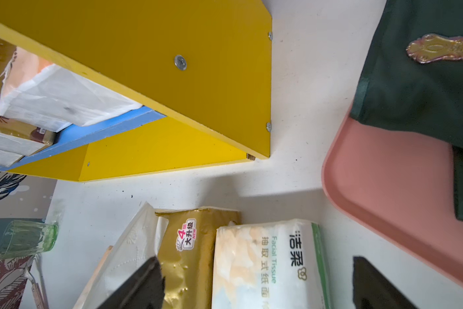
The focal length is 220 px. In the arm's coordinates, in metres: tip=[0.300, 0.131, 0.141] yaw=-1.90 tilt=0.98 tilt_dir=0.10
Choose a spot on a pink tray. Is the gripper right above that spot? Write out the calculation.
Pink tray: at (388, 171)
Where the gripper would land: (320, 255)
Offset right in the picture ≈ 0.055 m
Offset up in the picture ≈ 0.061 m
Picture right, in the arm's axes = (cos(yaw), sin(yaw)) = (cos(-1.90), sin(-1.90)) = (-0.323, -0.946)
Picture up, in the arm's axes = (-sin(yaw), cos(yaw)) = (0.946, -0.323)
Move = offset right × picture right + offset up × picture up = 0.055 × (-0.323, -0.946) + 0.061 × (0.946, -0.323) = (0.040, -0.072) m
New position = tip + move = (0.300, 0.131) + (0.040, -0.072) = (0.340, 0.059) m
Length of the move = √(0.040² + (-0.072)²) = 0.082 m
Lined up (within 0.02 m)? 0.082 ≥ 0.02, so no
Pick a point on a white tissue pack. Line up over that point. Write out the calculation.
White tissue pack: at (269, 289)
Where the gripper would land: (320, 255)
Offset right in the picture ≈ -0.033 m
Offset up in the picture ≈ -0.021 m
Picture right, in the arm's axes = (cos(yaw), sin(yaw)) = (cos(-1.90), sin(-1.90)) = (-0.323, -0.946)
Picture up, in the arm's axes = (-sin(yaw), cos(yaw)) = (0.946, -0.323)
Move = offset right × picture right + offset up × picture up = -0.033 × (-0.323, -0.946) + (-0.021) × (0.946, -0.323) = (-0.009, 0.038) m
New position = tip + move = (0.300, 0.131) + (-0.009, 0.038) = (0.291, 0.169) m
Length of the move = √((-0.009)² + 0.038²) = 0.039 m
Lined up to begin with (within 0.02 m)? 0.039 ≥ 0.02, so no
